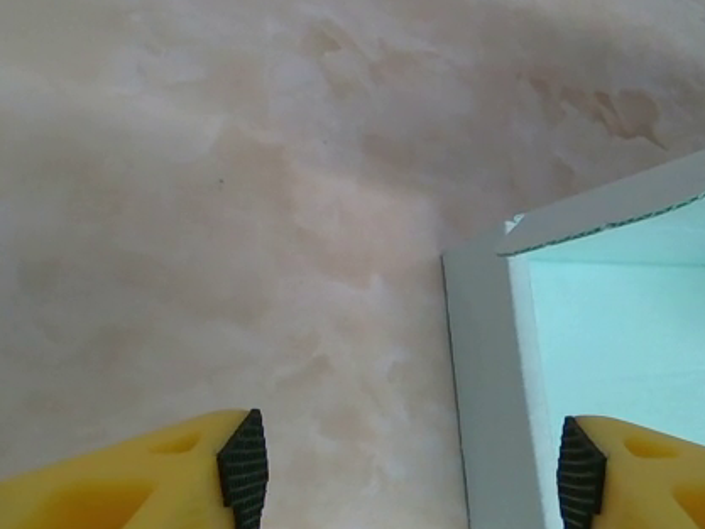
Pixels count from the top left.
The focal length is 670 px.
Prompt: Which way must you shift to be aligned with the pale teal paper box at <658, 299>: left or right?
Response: Right.

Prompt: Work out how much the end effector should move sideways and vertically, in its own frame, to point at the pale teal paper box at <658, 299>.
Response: 100 millimeters to the right and 82 millimeters down.

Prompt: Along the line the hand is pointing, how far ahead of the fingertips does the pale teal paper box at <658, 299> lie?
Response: About 157 millimeters.

